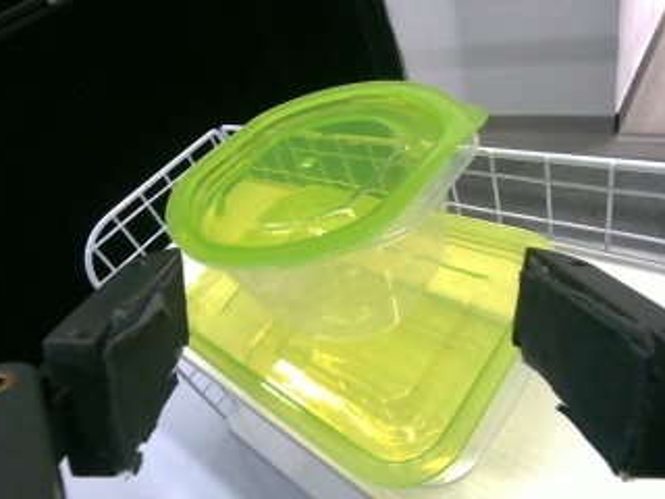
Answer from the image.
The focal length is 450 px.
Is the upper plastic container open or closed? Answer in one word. Closed
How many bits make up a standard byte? Eight bits
What distance separates pixel (460, 308) from the camera? Answer in millimetres. Looks like 172 mm.
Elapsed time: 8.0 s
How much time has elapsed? The elapsed time is 8.0 seconds.
Between the flat box at (414, 385) and pixel (23, 325), which is further from where the shot was taken? That would be pixel (23, 325).
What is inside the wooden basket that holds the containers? The basket isn't wooden; it is made of white wire and holds plastic containers with lids.
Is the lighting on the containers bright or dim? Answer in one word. Bright
